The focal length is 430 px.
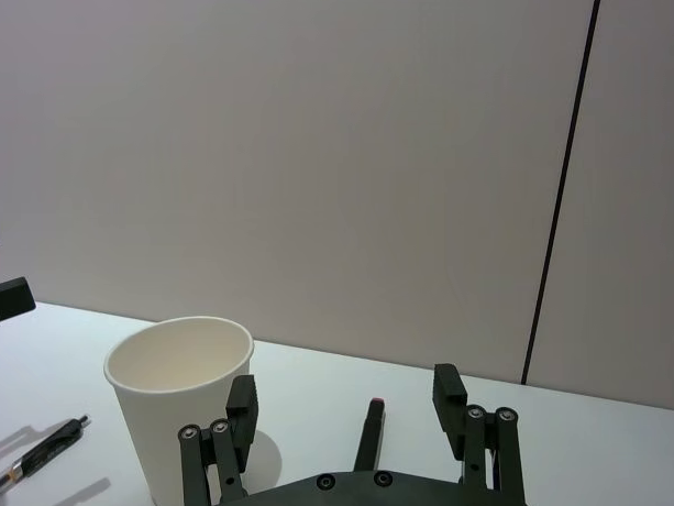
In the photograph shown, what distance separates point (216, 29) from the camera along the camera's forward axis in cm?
38.8

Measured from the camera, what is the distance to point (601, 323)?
384mm

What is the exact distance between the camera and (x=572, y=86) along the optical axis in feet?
1.072

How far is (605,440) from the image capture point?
1.183ft

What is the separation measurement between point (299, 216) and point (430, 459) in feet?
0.808

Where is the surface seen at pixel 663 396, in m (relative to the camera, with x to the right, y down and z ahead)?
(0.298, 0.131, 0.392)

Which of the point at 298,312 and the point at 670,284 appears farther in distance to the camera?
the point at 298,312

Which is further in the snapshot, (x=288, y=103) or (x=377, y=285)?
(x=377, y=285)

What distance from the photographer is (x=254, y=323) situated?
493mm

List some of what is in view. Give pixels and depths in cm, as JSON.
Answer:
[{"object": "red-ended pen", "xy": [371, 437], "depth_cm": 33.7}]

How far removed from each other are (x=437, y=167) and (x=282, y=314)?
0.228 metres

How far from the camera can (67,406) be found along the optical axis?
39.0 centimetres

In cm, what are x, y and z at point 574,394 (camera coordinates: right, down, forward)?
(22.8, 13.6, 41.3)

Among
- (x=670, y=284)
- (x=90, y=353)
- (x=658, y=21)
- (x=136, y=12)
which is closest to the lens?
(x=658, y=21)

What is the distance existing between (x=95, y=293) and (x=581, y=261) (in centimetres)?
54.8

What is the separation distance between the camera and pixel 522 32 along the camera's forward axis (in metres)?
0.324

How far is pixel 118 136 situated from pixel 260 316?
9.64 inches

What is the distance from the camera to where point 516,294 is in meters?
0.397
